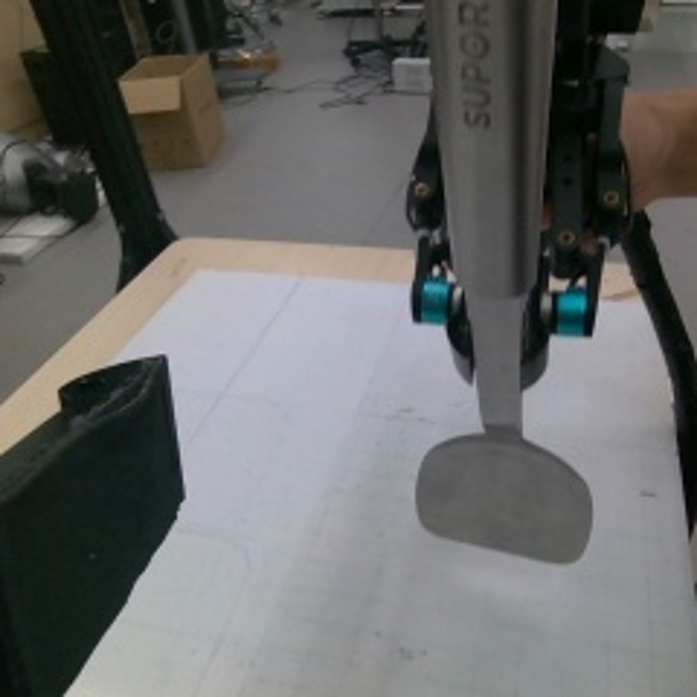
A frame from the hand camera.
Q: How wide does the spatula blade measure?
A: ~3.4 inches
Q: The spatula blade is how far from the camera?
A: ~12.2 inches
